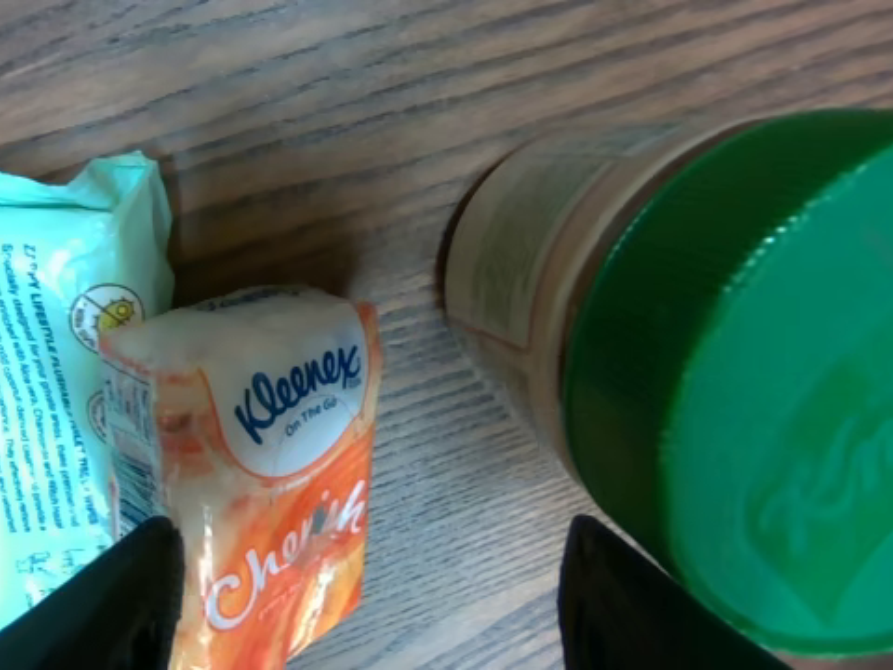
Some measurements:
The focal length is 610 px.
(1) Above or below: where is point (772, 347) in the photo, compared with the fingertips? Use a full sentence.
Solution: In the photo, point (772, 347) is above the fingertips.
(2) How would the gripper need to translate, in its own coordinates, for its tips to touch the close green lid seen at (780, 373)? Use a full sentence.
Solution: I can touch the close green lid seen at (780, 373) with my fingertips by moving 4.5cm right, 4.1cm up and 1.6cm back.
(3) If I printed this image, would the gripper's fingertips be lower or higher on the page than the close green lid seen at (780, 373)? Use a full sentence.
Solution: In the image, the gripper's fingertips appear lower than the close green lid seen at (780, 373).
